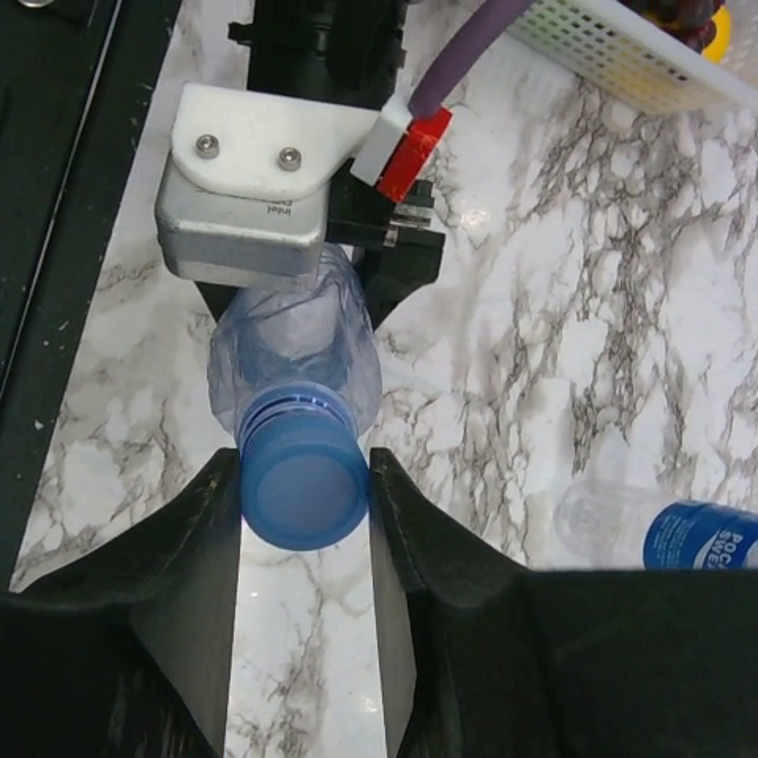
> Going 4 centimeters along the direction the fingers point: short of the label located at (x=695, y=536) still? True or false?
True.
> Going 2 centimeters along the direction the fingers point: short of the bottle located at (x=294, y=370) still? True or false?
True.
> Give the depth of the round blue plastic cap relative to the camera. In centimetres, please. Round it.
14 centimeters.
